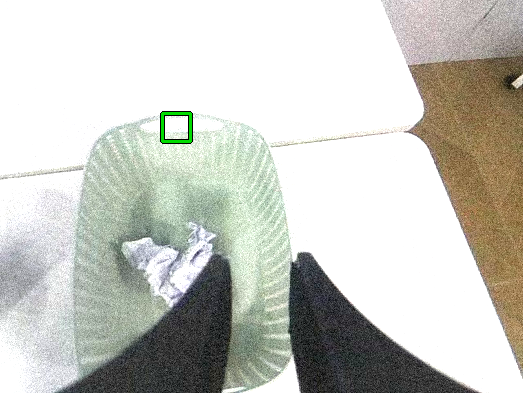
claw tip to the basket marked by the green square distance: 249 mm
